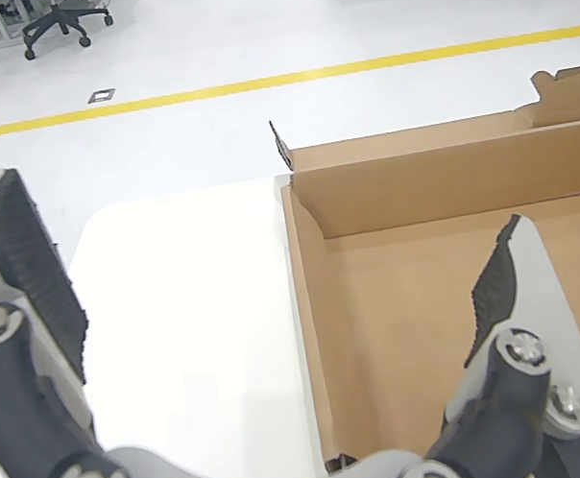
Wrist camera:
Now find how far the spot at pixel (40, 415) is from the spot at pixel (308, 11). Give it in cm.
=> 286.8 centimeters
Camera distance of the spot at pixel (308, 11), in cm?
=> 259.2 centimeters
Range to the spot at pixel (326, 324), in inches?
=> 11.6 inches
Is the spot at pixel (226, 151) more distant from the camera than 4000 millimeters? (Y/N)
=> N
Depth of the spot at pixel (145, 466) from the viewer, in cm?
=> 6.8 centimeters
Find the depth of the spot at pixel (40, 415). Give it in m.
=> 0.073 meters
